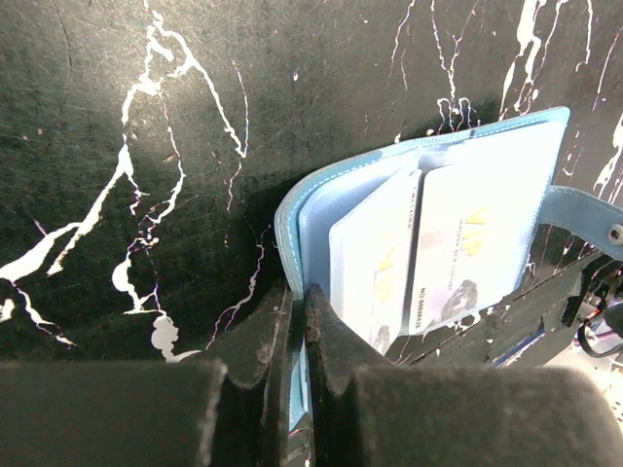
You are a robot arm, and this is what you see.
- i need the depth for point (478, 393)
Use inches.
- That's 1.3 inches.
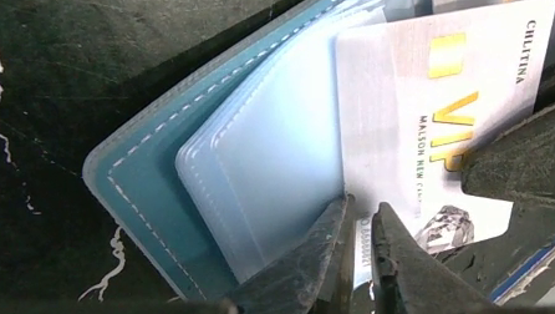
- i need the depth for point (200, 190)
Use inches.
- That's 4.6 inches.
